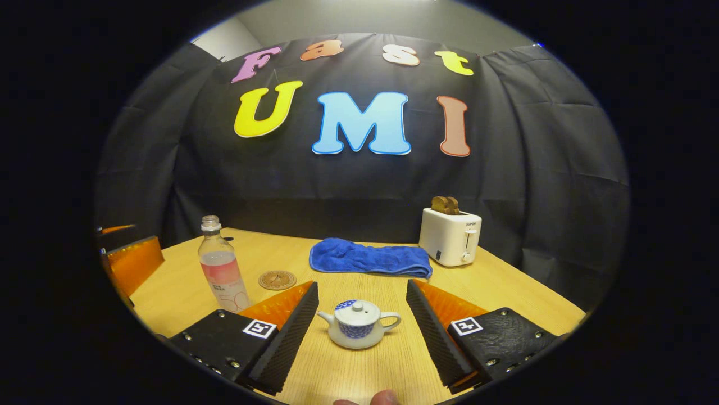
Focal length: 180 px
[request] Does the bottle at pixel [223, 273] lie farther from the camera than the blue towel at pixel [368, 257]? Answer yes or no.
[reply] No.
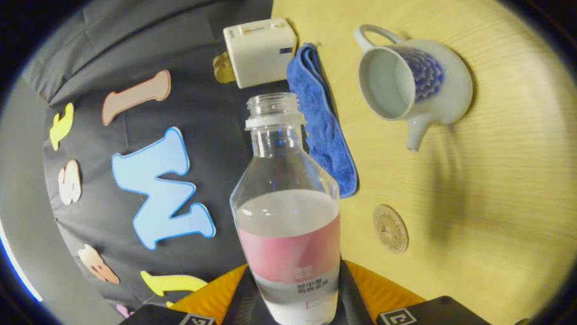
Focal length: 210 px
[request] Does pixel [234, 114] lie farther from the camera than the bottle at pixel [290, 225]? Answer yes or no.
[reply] Yes.
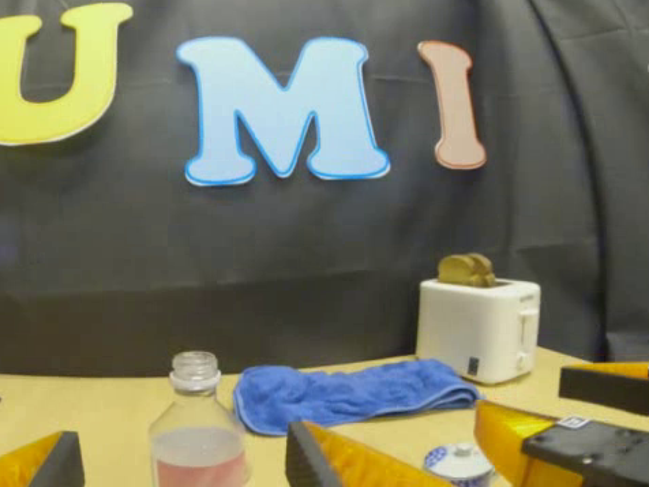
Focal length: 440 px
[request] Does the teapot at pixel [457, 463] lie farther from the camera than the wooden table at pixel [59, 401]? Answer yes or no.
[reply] No.
